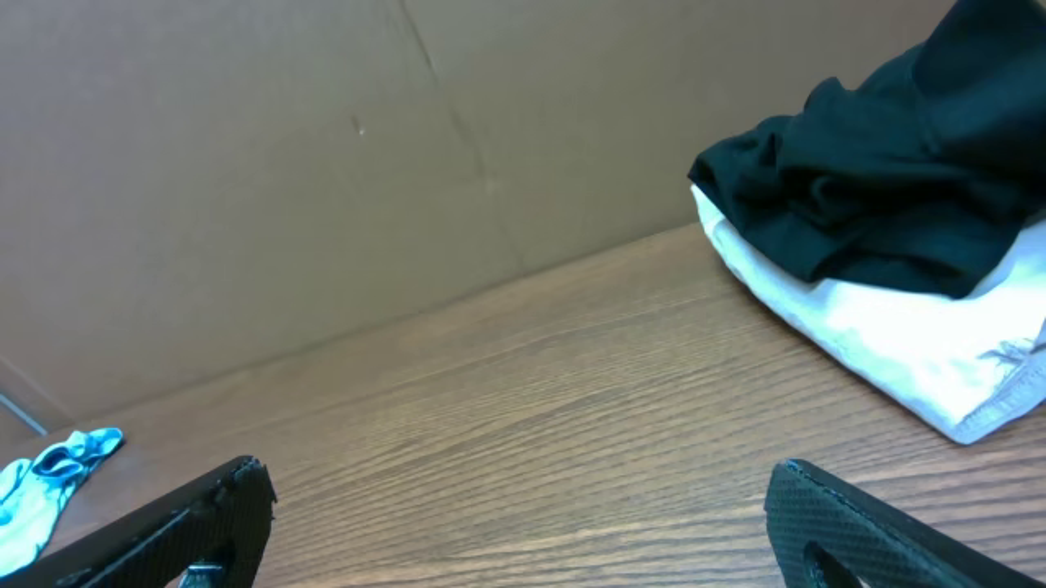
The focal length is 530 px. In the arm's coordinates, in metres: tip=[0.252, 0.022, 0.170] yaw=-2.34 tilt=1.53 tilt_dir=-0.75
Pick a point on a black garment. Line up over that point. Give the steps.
Black garment: at (880, 188)
Where the gripper would land: below the picture
Offset right in the picture ≈ 0.177 m
Offset up in the picture ≈ 0.211 m
Picture right, in the arm's axes = (cos(yaw), sin(yaw)) = (cos(-2.34), sin(-2.34)) = (-0.696, -0.718)
Picture up, in the arm's axes = (-sin(yaw), cos(yaw)) = (0.718, -0.696)
Move = offset right × picture right + offset up × picture up = 0.177 × (-0.696, -0.718) + 0.211 × (0.718, -0.696) = (0.028, -0.274) m
Goal = tip + move = (0.252, 0.022) + (0.028, -0.274) = (0.280, -0.252) m
Length of the move = √(0.028² + (-0.274)²) = 0.275 m
Lined up before moving (within 0.02 m)? 0.275 ≥ 0.02, so no
